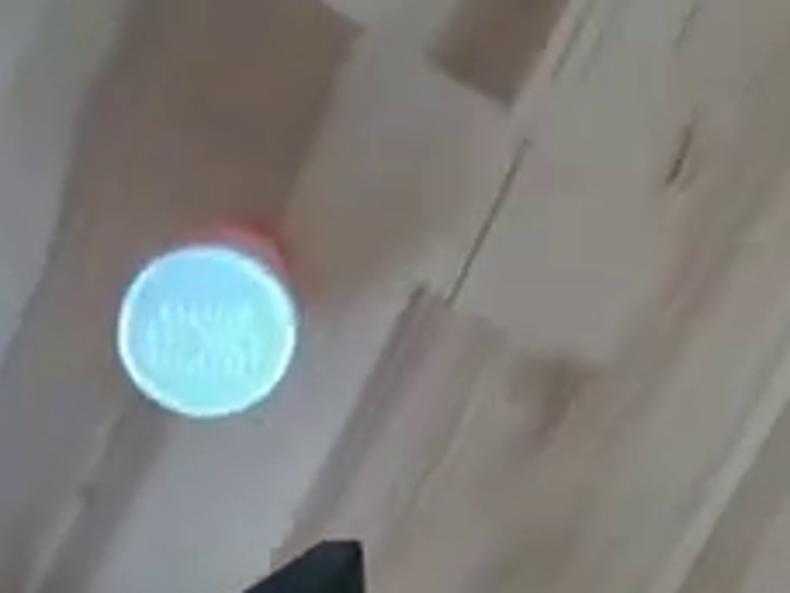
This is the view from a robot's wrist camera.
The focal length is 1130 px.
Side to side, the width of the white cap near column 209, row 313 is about 2.7 centimeters.
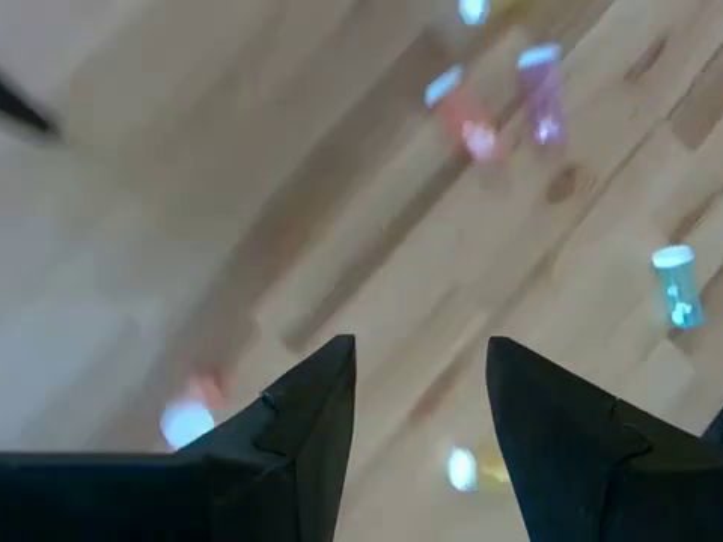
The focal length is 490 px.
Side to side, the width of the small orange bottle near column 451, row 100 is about 3.2 centimeters.
